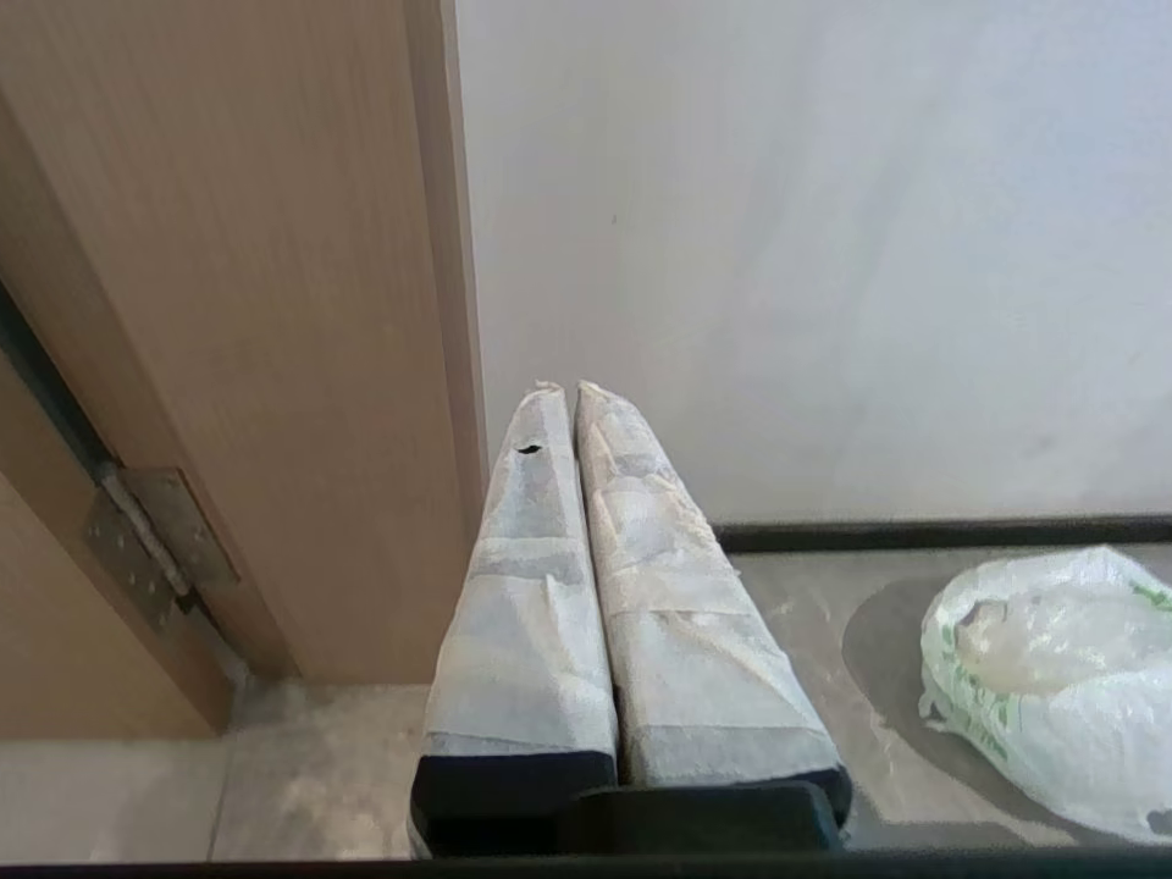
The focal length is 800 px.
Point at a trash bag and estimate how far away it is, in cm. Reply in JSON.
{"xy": [1093, 675], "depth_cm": 62.2}
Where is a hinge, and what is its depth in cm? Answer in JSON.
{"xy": [149, 532], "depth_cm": 60.8}
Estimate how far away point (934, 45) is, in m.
0.478
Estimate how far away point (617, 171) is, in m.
0.542
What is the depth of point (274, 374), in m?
0.467
